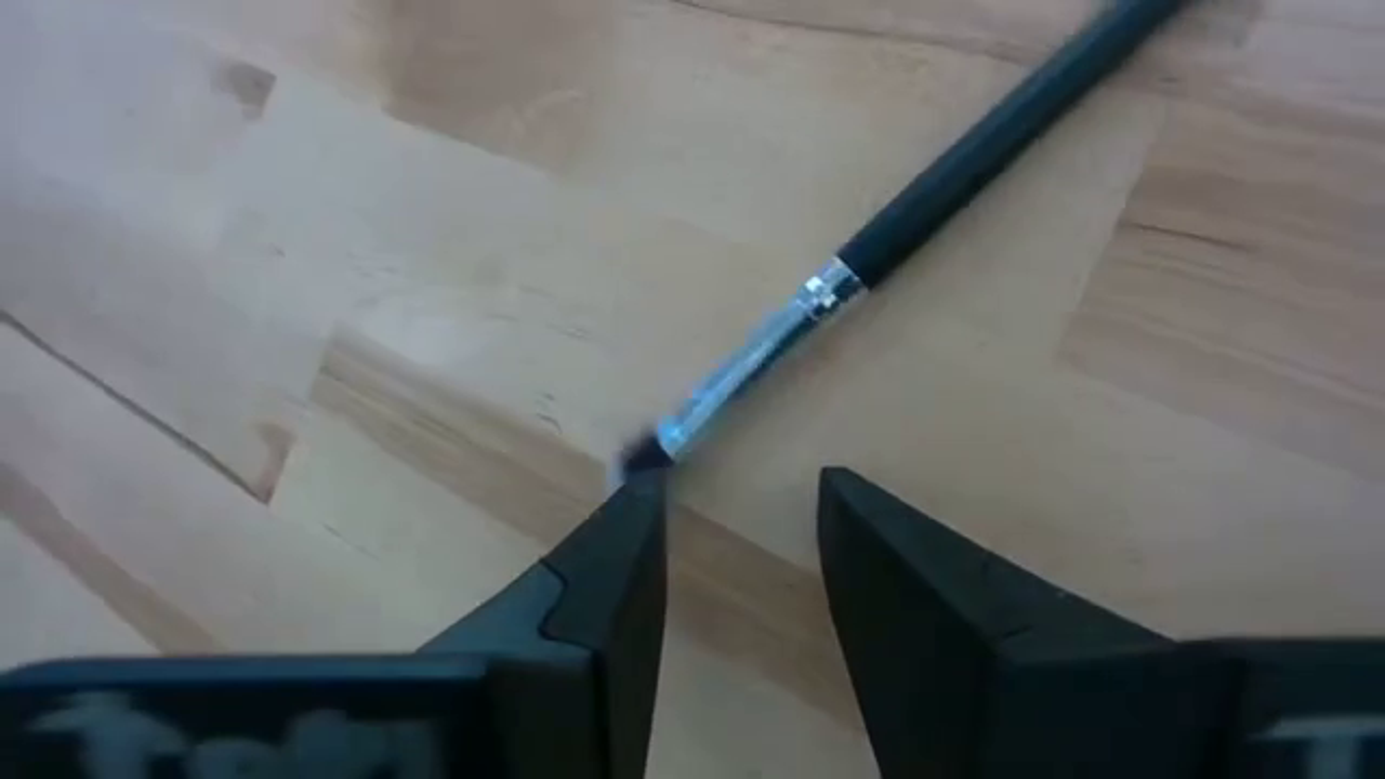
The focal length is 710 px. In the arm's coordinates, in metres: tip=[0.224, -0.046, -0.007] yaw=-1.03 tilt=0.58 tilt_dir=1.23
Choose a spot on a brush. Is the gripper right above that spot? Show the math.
Brush: at (1046, 96)
Spot straight below the gripper: (766, 500)
Error right in the picture ≈ 0.043 m
Error up in the picture ≈ 0.059 m
Picture right, in the arm's axes = (cos(yaw), sin(yaw)) = (cos(-1.03), sin(-1.03)) = (0.515, -0.857)
Picture up, in the arm's axes = (-sin(yaw), cos(yaw)) = (0.857, 0.515)
Move = error right × picture right + error up × picture up = 0.043 × (0.515, -0.857) + 0.059 × (0.857, 0.515) = (0.073, -0.006) m
New position = tip + move = (0.224, -0.046) + (0.073, -0.006) = (0.297, -0.052) m
Distance to move = √(0.073² + (-0.006)²) = 0.073 m
Lined up (within 0.02 m)? 0.073 ≥ 0.02, so no
